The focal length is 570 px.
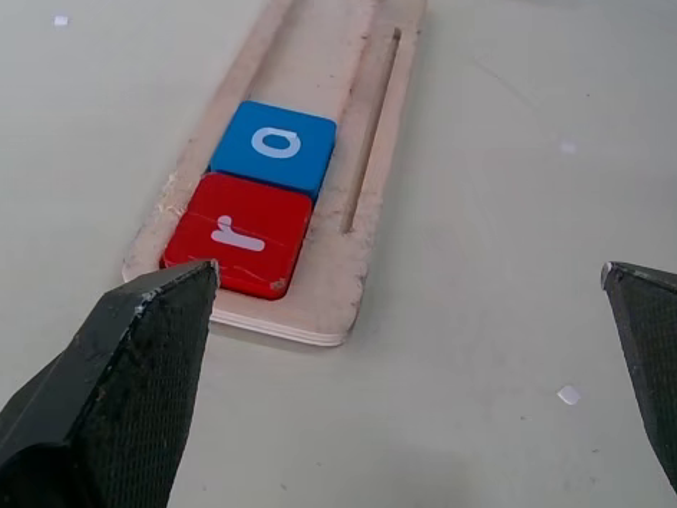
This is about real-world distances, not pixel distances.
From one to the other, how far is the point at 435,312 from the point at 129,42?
0.141 meters

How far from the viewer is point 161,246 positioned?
147mm

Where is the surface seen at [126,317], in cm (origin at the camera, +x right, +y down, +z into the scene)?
(-2.7, 0.8, 7.2)

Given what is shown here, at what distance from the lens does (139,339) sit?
7.1cm

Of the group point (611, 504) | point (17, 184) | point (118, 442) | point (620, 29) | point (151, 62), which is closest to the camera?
point (118, 442)

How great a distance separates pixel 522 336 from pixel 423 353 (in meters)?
0.029

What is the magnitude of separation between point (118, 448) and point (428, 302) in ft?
0.329

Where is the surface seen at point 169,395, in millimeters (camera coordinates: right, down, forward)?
(-24, 20, 80)

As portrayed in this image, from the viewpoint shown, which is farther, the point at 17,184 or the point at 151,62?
the point at 151,62

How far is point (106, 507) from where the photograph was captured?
2.51 inches

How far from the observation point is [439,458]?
5.06 inches

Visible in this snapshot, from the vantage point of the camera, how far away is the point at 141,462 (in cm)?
7.1

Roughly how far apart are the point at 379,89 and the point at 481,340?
95 mm

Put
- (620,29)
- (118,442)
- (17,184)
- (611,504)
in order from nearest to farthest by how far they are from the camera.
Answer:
(118,442), (611,504), (17,184), (620,29)

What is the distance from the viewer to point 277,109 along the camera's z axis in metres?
0.173

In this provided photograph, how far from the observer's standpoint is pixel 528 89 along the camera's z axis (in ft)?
0.697

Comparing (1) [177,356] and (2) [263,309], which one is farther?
(2) [263,309]

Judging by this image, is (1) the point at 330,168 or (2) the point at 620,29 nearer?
(1) the point at 330,168

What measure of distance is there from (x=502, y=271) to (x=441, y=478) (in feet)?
0.204

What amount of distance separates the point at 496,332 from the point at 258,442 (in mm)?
68

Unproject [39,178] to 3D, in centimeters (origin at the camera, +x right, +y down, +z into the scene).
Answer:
(-8.3, -2.1, 15.8)

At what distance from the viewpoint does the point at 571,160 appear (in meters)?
0.193

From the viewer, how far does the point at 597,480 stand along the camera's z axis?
13.0 cm
